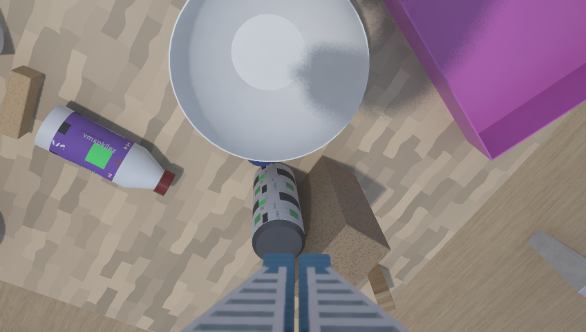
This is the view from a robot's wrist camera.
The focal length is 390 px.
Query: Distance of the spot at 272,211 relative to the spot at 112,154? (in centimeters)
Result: 18.6 centimetres
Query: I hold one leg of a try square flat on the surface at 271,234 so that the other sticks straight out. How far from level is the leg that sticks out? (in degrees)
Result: 90 degrees
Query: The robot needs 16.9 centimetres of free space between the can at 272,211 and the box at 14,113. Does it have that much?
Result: Yes
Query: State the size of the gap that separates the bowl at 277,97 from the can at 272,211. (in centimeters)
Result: 4.4 centimetres
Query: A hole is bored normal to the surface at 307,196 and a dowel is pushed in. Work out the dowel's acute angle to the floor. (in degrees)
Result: 0 degrees
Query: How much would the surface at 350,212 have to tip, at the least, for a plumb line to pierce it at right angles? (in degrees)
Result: 90 degrees
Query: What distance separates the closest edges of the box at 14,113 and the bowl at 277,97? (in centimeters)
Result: 16.4 centimetres
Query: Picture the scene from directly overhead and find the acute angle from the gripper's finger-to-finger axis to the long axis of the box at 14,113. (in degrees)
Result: 63 degrees
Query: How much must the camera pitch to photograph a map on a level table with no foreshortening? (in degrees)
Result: 27 degrees
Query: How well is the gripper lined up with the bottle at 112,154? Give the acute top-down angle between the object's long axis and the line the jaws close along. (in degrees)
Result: 34 degrees
